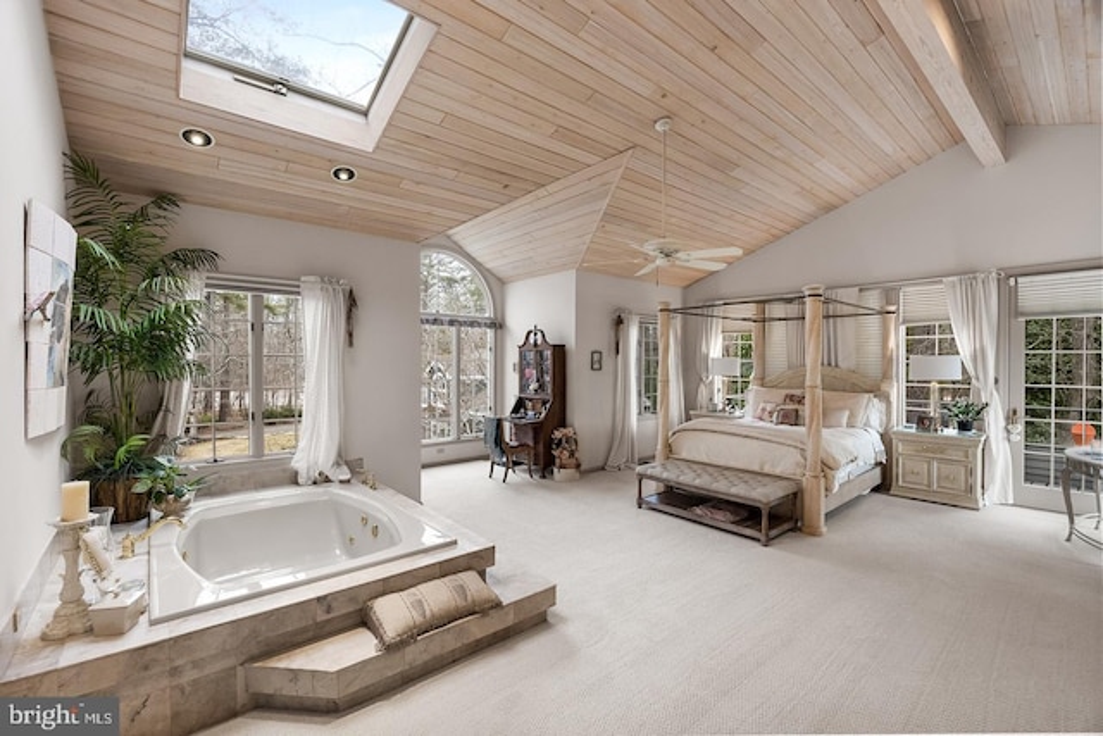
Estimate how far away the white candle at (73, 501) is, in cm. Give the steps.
Edge pixels: (74, 480), (74, 522)
Physical size ≈ 16.1 cm
Size in the image = 522 − 480 = 42 px
Focal length ≈ 500 px
Distance from the camera = focal length × physical size ÷ size in the image = 500 × 16.1 ÷ 42 = 191.7 cm
